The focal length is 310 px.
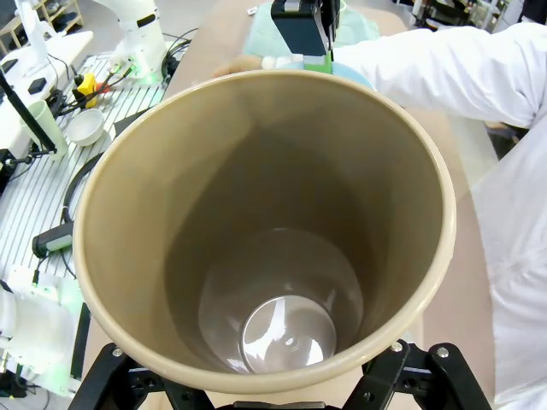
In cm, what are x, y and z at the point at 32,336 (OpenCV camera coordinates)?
(-41.2, 21.0, 38.3)

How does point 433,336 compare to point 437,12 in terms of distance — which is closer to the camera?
point 433,336

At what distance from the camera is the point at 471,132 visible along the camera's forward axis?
70.98 inches

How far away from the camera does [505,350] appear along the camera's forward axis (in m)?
0.333

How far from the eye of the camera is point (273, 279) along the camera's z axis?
0.167 metres

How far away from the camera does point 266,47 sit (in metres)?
0.643

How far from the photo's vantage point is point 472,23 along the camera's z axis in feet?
7.693

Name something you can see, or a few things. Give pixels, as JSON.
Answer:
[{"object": "cup", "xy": [266, 231]}]

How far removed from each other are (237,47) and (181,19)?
2321mm

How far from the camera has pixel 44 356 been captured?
41.8cm

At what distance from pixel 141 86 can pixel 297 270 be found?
2.834 feet

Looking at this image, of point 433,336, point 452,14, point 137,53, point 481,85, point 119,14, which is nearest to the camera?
point 481,85

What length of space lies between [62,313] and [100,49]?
2.637 metres

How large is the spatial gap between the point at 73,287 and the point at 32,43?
2.567 feet

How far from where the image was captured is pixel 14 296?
35.9 cm

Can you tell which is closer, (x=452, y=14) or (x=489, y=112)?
(x=489, y=112)

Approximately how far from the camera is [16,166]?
2.207 feet

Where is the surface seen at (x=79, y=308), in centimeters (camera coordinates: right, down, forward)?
(-38.2, 18.6, 50.6)
